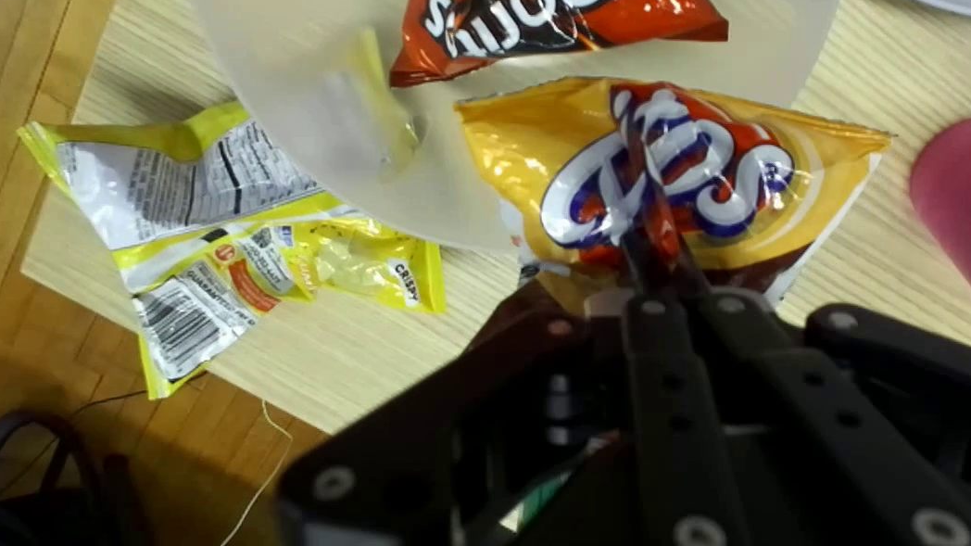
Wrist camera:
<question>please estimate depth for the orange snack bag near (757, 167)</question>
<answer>0.150m or so.</answer>
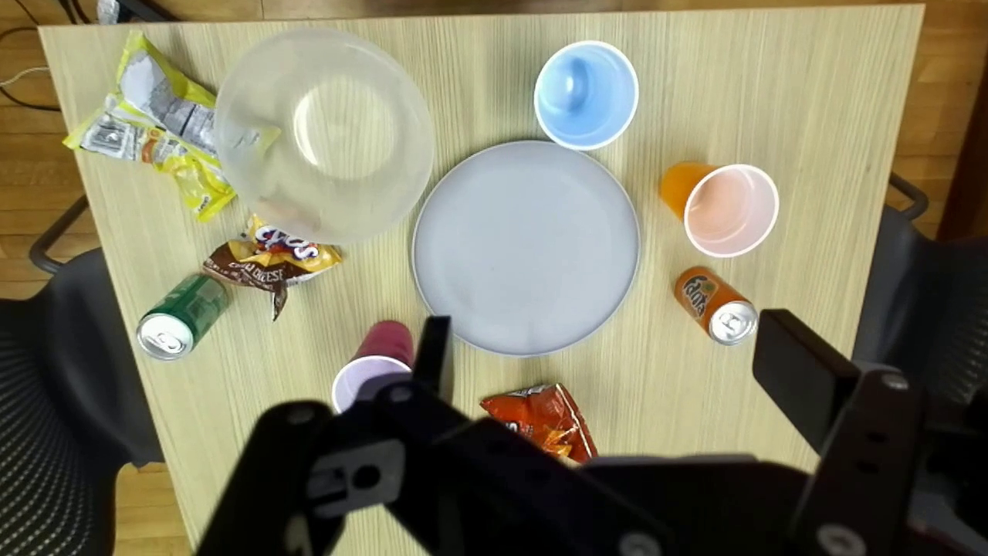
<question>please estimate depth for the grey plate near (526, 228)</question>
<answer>0.653m or so.</answer>
